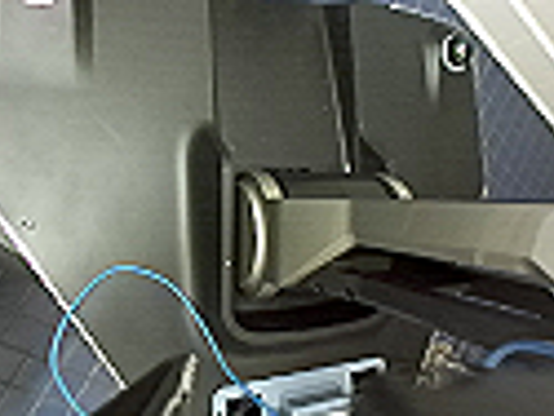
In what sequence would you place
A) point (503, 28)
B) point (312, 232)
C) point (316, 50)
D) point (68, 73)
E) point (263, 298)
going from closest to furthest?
point (312, 232), point (68, 73), point (263, 298), point (316, 50), point (503, 28)

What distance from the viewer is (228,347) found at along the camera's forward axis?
0.404 meters

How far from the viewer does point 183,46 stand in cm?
42.7

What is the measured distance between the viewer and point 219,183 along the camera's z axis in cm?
38.5

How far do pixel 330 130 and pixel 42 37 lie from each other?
13.61 inches

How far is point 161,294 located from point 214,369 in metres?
0.097

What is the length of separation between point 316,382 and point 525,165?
99.1 centimetres

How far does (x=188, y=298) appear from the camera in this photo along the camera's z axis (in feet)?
1.286

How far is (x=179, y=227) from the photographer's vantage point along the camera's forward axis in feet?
1.300

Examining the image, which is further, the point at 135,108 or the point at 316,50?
the point at 316,50

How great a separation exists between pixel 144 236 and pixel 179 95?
0.155 meters

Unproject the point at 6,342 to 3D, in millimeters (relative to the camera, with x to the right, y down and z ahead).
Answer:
(-426, 213, 585)

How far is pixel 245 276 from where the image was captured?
36.7 cm

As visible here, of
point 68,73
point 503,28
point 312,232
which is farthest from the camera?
point 503,28

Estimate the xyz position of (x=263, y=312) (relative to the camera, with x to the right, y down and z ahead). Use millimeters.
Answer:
(-16, 121, 456)

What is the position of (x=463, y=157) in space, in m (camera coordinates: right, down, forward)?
(0.272, -0.074, 0.603)

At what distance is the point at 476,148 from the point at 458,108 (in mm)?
66

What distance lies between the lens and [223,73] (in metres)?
0.484

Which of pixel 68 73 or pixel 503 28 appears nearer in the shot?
pixel 68 73

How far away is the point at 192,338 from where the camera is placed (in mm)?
391

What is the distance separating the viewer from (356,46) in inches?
21.19

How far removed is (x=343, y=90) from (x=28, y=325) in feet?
1.967
